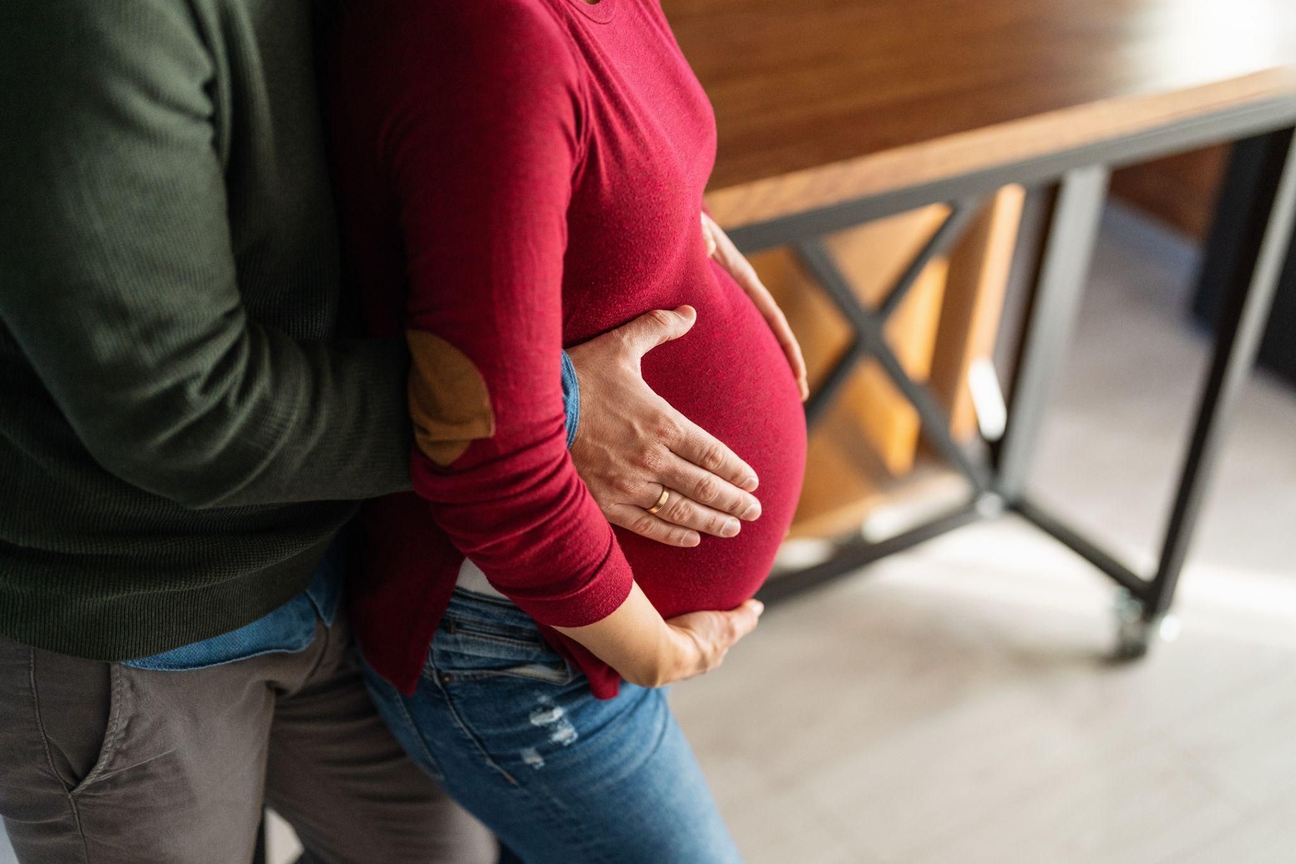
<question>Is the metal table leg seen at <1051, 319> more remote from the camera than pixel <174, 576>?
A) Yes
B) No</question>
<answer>A)</answer>
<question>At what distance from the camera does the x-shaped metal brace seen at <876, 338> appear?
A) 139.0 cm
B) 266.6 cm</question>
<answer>B)</answer>
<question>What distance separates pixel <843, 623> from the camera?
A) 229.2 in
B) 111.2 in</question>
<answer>B)</answer>
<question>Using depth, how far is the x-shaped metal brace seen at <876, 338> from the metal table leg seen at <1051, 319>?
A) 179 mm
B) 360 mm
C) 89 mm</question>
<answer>B)</answer>
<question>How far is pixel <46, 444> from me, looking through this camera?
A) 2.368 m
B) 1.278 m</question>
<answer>B)</answer>
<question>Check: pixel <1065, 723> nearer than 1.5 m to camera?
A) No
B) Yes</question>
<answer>A)</answer>
